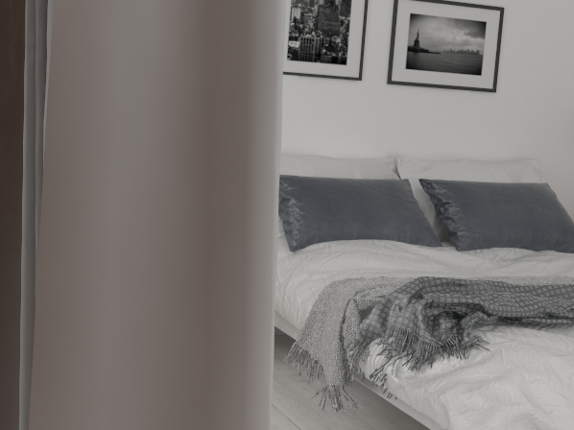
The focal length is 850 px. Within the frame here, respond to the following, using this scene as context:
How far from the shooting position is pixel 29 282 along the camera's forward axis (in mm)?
588

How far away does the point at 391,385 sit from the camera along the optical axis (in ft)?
9.13

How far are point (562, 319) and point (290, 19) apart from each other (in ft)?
7.19

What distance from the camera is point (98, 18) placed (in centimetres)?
25

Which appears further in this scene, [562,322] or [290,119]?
[290,119]

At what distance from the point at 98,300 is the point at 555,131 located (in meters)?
5.30

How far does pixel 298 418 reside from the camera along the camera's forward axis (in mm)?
3328

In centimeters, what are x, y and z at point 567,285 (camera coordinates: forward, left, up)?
(324, -103, -26)

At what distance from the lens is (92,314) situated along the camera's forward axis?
264 mm

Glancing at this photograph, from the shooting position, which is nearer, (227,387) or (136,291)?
(136,291)

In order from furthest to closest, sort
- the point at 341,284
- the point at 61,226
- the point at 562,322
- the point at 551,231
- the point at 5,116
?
the point at 551,231 → the point at 341,284 → the point at 562,322 → the point at 5,116 → the point at 61,226

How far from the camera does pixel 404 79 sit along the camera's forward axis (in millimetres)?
4780

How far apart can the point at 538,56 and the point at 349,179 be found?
64.9 inches

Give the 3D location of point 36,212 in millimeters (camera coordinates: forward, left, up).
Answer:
(518, 155, 1)

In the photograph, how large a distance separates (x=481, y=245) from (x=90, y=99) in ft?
13.7

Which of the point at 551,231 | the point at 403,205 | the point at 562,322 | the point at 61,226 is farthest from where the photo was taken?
the point at 551,231

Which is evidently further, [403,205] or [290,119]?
[290,119]

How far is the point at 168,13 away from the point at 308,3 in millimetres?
4325

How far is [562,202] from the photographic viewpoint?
537 centimetres

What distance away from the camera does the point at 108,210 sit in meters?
0.27

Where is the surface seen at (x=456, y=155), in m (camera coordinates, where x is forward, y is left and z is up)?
(5.00, -0.97, 0.35)

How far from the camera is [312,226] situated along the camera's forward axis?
3918mm

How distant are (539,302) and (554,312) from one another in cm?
7
